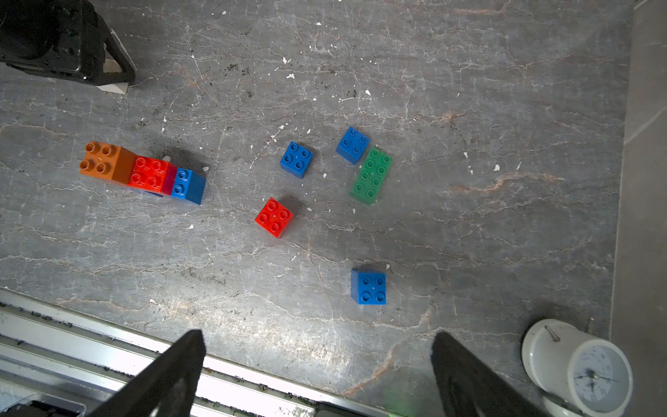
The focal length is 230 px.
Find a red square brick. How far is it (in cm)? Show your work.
Position in the image: (274, 218)
Endpoints: (262, 209), (285, 226)
Size in pixels = √((285 - 262)² + (226 - 209)²) = 29 px
True size ≈ 3.2 cm
Distance from the camera = focal length · true size / size in pixels = 230 · 3.2 / 29 = 25.4 cm
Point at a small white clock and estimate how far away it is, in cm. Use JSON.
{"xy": [578, 368], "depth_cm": 25.1}
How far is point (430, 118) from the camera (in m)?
0.335
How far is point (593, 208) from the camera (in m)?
0.331
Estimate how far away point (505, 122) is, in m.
0.342
